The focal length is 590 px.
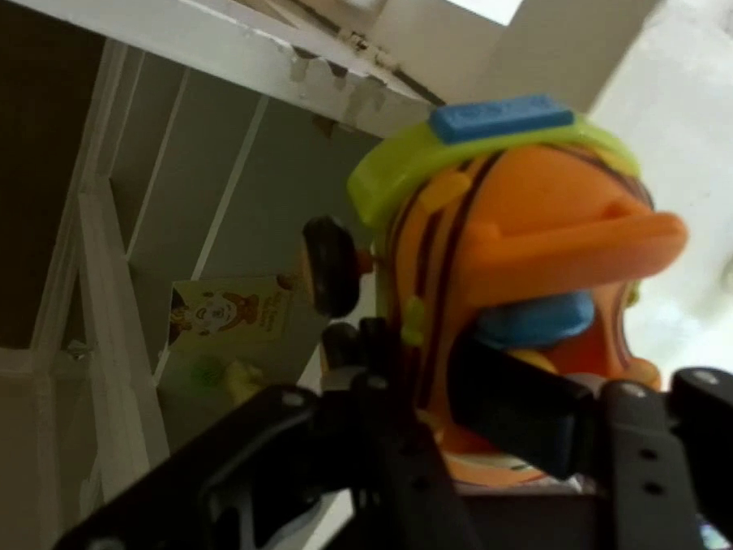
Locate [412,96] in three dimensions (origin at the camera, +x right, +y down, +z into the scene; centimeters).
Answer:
(2.4, -9.5, 32.1)

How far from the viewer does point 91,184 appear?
3.663 feet

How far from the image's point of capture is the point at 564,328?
0.134 meters

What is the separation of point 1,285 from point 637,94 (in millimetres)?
1383

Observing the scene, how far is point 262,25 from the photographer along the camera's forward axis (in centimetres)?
28.4

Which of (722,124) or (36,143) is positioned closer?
(722,124)

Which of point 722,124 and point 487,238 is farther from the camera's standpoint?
point 722,124

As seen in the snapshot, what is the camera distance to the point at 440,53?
1.109ft

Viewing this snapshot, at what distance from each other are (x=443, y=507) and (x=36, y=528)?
1.238 m

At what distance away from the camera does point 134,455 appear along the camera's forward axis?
654 mm

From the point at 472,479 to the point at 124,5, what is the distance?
21.8 centimetres

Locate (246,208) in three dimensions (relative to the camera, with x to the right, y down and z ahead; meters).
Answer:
(-0.131, -0.073, 0.636)

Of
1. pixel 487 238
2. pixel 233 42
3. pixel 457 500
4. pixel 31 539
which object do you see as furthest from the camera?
pixel 31 539

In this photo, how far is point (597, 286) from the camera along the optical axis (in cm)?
12.8

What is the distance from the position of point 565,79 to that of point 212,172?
0.606 metres

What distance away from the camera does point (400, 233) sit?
0.135 meters

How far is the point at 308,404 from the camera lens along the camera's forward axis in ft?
0.385
